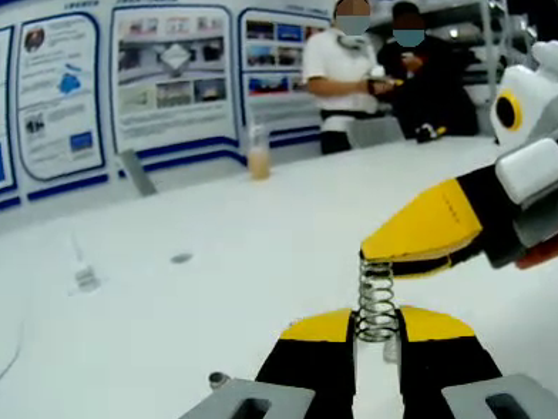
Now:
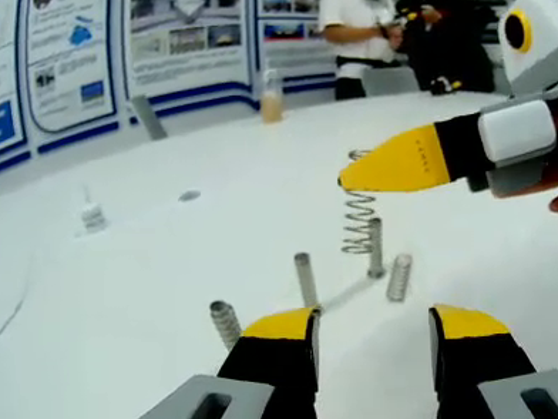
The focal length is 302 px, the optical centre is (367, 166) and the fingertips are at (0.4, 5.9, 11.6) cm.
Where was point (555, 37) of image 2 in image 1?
[541, 101]
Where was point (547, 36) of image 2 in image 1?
[534, 105]
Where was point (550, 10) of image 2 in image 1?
[531, 83]
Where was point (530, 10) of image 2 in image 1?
[516, 91]
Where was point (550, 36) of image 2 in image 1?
[536, 104]
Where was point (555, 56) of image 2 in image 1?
[545, 114]
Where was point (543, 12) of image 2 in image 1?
[526, 86]
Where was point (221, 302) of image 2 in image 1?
[219, 374]
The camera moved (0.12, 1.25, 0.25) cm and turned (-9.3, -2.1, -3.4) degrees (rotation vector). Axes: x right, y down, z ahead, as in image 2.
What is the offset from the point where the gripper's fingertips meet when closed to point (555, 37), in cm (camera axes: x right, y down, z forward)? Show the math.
Match in image 1: (541, 101)
Lens distortion: too large to triangulate
Depth by eye ~ 12.5 cm
Right of the camera ~ 9.8 cm
Down from the camera ~ -6.7 cm
From the fingertips = (right, down, depth) - fingertips = (9.8, -6.7, 12.5) - (0.4, 5.9, 11.6) = (9.4, -12.6, 0.9) cm
Would closing now pinch that exact spot? no
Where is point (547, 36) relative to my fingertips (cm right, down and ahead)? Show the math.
Match in image 1: (534, 105)
Lens distortion: too large to triangulate
Depth by eye ~ 13.2 cm
Right of the camera ~ 9.8 cm
Down from the camera ~ -7.1 cm
From the fingertips = (right, down, depth) - fingertips = (9.8, -7.1, 13.2) - (0.4, 5.9, 11.6) = (9.4, -13.0, 1.6) cm
Would closing now pinch that exact spot? no
